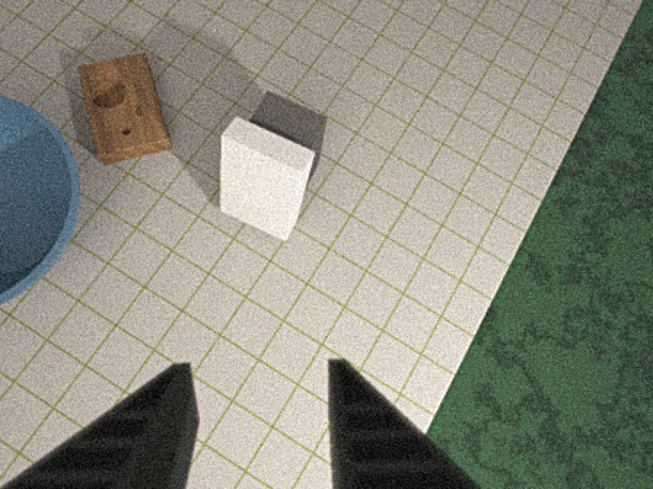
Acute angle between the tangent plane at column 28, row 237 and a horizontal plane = 0°
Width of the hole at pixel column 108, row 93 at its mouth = 1.1 in
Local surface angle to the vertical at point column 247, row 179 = 15°
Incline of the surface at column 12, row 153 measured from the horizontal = 56°
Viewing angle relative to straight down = 19°
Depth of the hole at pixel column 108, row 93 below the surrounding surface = 0.4 in
